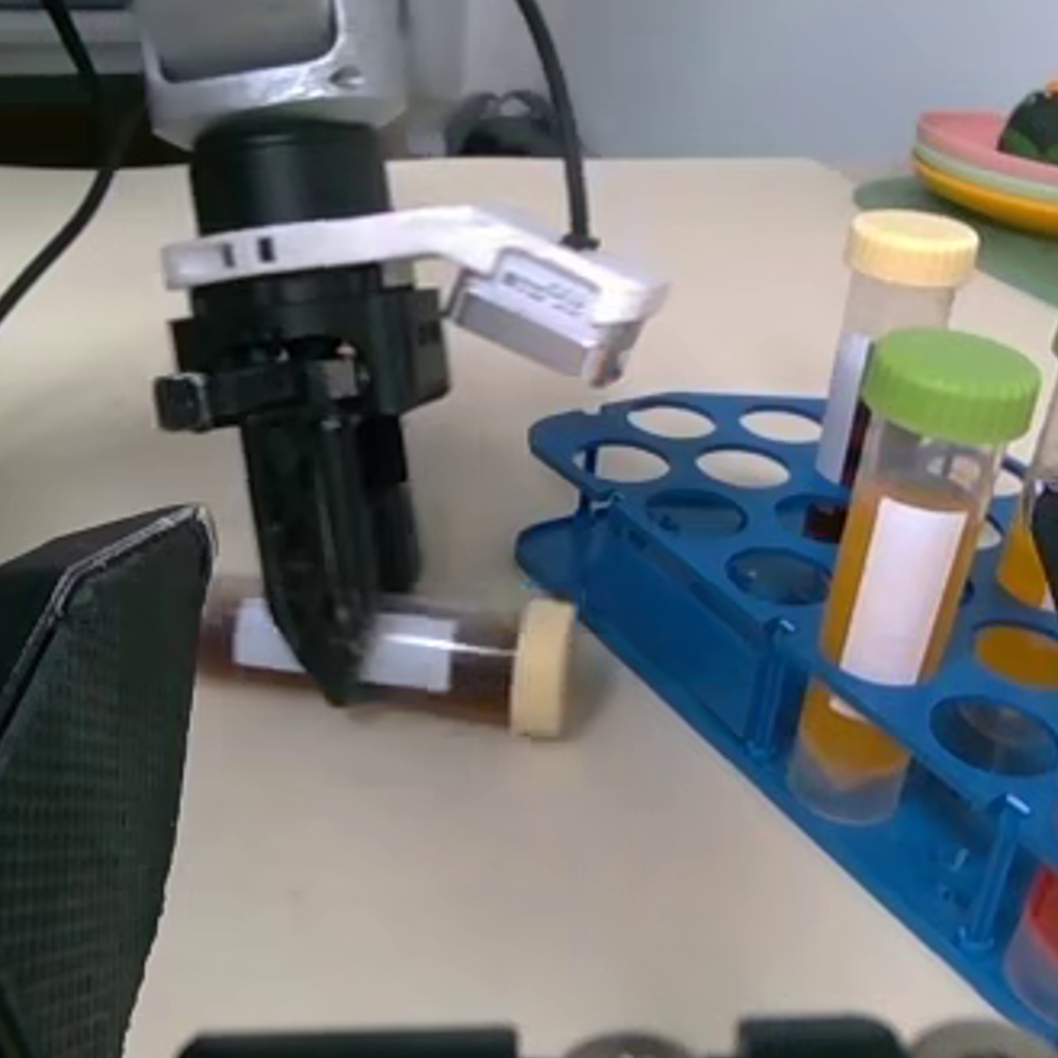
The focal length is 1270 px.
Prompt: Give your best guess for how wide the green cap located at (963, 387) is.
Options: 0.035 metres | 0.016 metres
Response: 0.035 metres

